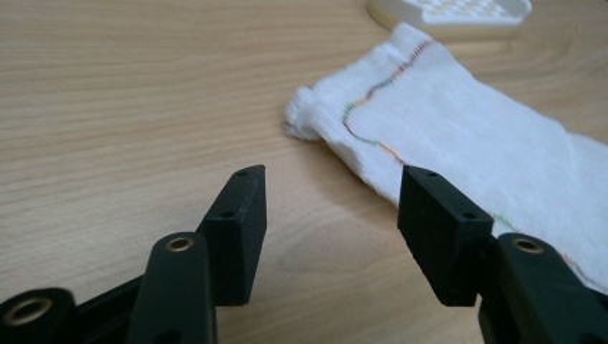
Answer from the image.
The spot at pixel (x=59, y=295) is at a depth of 59 mm.
